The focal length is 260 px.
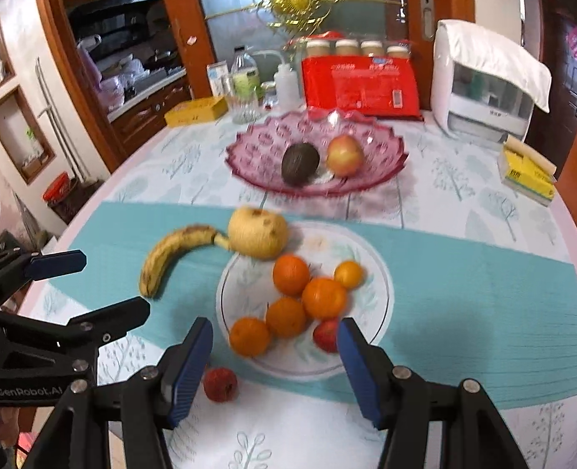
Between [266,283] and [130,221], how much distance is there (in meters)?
0.30

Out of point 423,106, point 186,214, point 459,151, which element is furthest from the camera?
point 423,106

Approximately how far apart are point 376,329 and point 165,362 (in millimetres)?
221

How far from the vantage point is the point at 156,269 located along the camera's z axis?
0.30 meters

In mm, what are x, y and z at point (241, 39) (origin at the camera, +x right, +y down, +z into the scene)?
(-135, -622, 623)

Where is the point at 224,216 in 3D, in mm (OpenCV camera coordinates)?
(-96, -29, 379)

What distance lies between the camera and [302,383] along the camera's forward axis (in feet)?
0.70

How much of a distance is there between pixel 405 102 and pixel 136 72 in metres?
1.72

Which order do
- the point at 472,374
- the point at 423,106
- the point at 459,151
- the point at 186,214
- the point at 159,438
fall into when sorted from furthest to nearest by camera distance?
1. the point at 423,106
2. the point at 459,151
3. the point at 186,214
4. the point at 472,374
5. the point at 159,438

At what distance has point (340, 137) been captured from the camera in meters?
0.37

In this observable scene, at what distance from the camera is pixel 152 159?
1.853 feet

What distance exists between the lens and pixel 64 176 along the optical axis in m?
0.97

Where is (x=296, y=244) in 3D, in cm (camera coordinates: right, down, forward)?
(1.0, 1.3, 32.7)

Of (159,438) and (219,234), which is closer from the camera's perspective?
(159,438)

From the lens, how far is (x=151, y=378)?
0.06m

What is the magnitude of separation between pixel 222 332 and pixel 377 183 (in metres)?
0.25

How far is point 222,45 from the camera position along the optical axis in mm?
640

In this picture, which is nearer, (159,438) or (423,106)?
(159,438)

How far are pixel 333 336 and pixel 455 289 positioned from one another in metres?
0.17

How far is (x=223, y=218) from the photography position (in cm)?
37.6

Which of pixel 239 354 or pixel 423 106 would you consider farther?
pixel 423 106

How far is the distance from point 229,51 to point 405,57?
1.750ft

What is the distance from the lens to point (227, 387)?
0.20 meters
